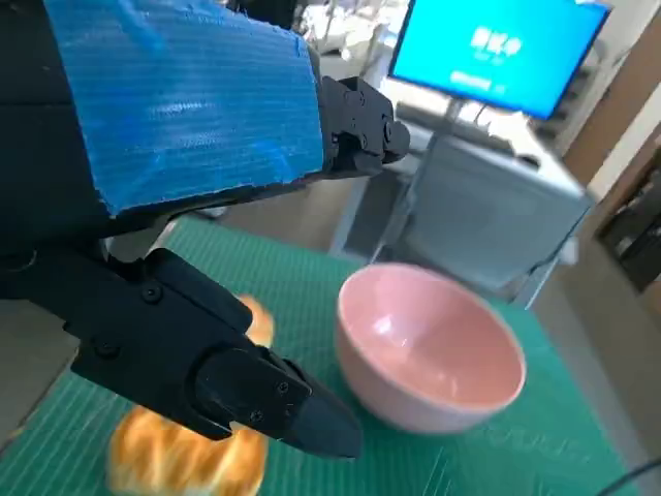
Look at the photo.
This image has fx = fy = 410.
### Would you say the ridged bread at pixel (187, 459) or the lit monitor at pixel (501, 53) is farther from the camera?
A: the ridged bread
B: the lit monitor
B

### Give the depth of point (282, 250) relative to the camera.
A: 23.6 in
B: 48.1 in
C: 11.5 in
A

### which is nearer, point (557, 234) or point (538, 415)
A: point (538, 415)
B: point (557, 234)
A

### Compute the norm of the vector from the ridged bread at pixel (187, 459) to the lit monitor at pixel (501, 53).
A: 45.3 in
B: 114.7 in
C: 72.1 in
A

